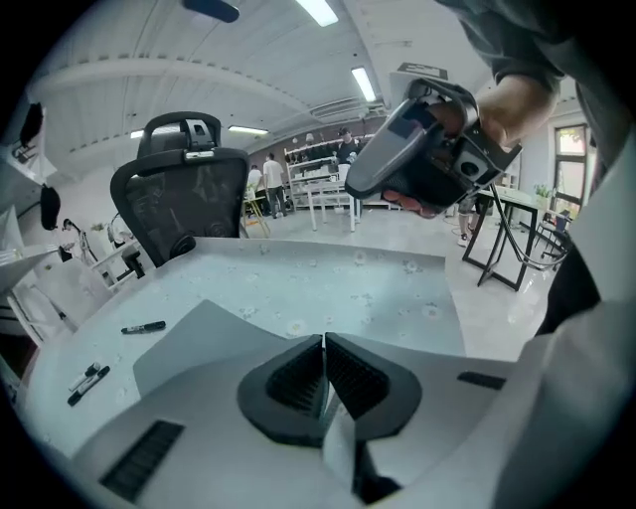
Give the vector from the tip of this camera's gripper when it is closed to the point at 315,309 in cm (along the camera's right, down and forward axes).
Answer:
(-1.5, 1.2, 6.9)

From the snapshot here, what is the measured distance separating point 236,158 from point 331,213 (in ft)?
11.64

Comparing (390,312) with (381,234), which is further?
(381,234)

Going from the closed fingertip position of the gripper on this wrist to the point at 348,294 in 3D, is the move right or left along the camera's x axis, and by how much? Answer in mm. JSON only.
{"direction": "right", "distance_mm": 28}

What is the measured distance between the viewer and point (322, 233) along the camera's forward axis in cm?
254.6

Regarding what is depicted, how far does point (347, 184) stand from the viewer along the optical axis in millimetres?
119

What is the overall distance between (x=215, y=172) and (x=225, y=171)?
44mm

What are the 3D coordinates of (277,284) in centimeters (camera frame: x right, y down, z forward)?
(-6.9, 4.5, 23.1)

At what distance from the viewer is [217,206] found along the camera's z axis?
51.7 centimetres

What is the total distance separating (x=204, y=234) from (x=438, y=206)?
0.71 m

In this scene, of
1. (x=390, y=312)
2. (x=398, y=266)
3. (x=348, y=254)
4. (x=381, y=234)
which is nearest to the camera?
(x=390, y=312)

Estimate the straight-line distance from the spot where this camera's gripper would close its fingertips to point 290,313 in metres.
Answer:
0.08

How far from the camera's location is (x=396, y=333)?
13.2 cm

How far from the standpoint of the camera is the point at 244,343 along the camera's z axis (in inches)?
5.54

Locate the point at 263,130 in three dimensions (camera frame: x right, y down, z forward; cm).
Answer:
(-159.6, -353.5, 331.4)

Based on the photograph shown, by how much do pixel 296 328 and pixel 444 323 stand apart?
16.1 centimetres

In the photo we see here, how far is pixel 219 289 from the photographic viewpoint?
0.24 m

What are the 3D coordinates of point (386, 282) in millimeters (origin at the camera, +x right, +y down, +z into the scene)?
(90, 36, 195)

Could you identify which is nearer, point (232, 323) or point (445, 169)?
point (445, 169)

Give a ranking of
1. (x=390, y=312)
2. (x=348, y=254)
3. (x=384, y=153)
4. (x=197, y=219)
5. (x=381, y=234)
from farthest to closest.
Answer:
1. (x=381, y=234)
2. (x=197, y=219)
3. (x=348, y=254)
4. (x=390, y=312)
5. (x=384, y=153)

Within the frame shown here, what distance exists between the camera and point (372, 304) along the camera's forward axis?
0.17 meters

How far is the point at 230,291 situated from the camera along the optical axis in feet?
0.75

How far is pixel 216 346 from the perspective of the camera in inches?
5.40

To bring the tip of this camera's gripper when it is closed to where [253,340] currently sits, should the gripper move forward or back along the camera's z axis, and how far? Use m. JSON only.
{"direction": "forward", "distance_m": 0.034}

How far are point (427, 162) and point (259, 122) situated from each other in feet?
16.95

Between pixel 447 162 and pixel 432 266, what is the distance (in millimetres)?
143

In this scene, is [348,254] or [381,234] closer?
[348,254]
